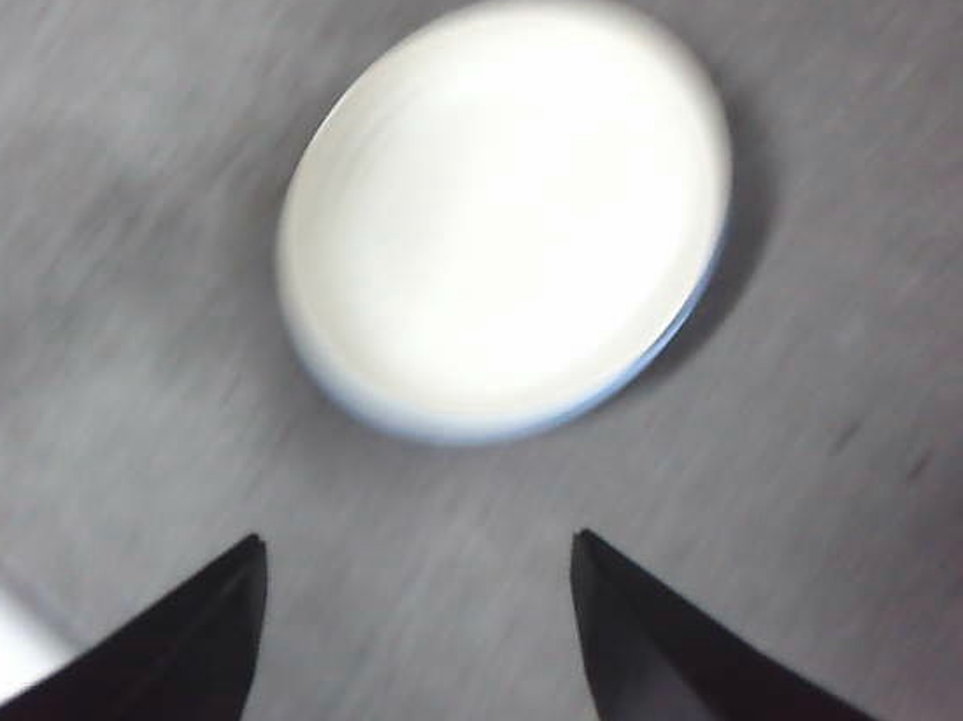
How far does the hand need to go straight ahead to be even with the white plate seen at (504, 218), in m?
~0.26 m.
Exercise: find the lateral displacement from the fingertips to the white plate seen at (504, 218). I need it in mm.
Right 41 mm.
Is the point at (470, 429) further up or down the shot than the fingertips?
Up.
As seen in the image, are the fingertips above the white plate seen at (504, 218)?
No.
